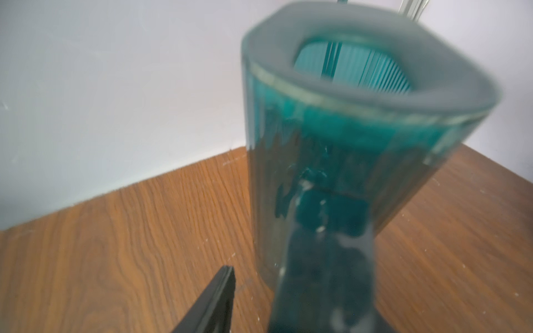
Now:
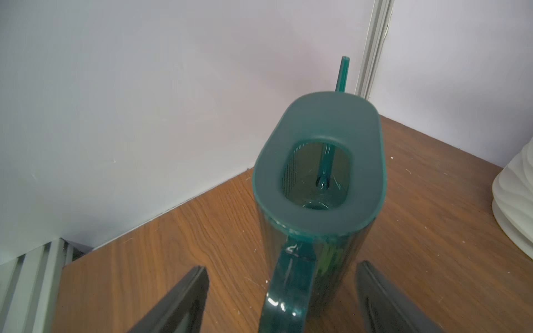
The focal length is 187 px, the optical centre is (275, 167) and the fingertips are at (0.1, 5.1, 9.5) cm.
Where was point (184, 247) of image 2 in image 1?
[110, 256]
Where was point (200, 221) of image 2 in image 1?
[146, 217]
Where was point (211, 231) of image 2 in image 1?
[158, 233]
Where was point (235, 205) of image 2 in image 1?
[202, 198]
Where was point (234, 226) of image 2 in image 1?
[195, 230]
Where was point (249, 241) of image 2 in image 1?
[212, 257]
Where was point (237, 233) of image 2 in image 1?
[197, 243]
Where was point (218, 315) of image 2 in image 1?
out of view
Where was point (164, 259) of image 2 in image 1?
[71, 273]
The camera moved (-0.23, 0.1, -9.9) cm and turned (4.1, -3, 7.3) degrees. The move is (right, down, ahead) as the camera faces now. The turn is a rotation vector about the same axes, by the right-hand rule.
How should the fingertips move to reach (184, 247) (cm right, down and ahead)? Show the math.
Same point in image 1: (110, 256)
Lens distortion: small
With the camera's turn undone = (110, 256) rotated by (-4.1, 3, -7.3) degrees = (134, 289)
Disparity in x = 134 - 184 = -50 px
Pixels from centre = 134 - 275 = -141 px
Depth = (focal length * move right - pixels from centre * move ahead) / disparity = (187 * (-0.23) - (-141) * (-9.9)) / (-50) = (-43.01 - 1395.9) / (-50) = -1438.91 / (-50) = 28.8 cm
Right of the camera ≈ -14.1 cm
Down from the camera ≈ 11.5 cm
From the fingertips = (right, down, depth) - fingertips = (-14.1, 11.5, 28.8) - (0.1, 5.1, 9.5) = (-14.2, 6.4, 19.3) cm
If I closed now, would that point be between the fingertips? no
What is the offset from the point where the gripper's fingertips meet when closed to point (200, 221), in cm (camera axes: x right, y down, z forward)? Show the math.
Same point in image 1: (146, 217)
Lens distortion: small
With the camera's turn undone = (146, 217) rotated by (-4.1, 3, -7.3) degrees = (165, 245)
Disparity in x = 165 - 200 = -35 px
Pixels from centre = 165 - 275 = -110 px
Depth = (focal length * move right - pixels from centre * move ahead) / disparity = (187 * (-0.23) - (-110) * (-9.9)) / (-35) = (-43.01 - 1089) / (-35) = -1132.01 / (-35) = 32.3 cm
Right of the camera ≈ -12.9 cm
Down from the camera ≈ 8.8 cm
From the fingertips = (right, down, depth) - fingertips = (-12.9, 8.8, 32.3) - (0.1, 5.1, 9.5) = (-13.0, 3.7, 22.8) cm
If I closed now, would that point be between the fingertips? no
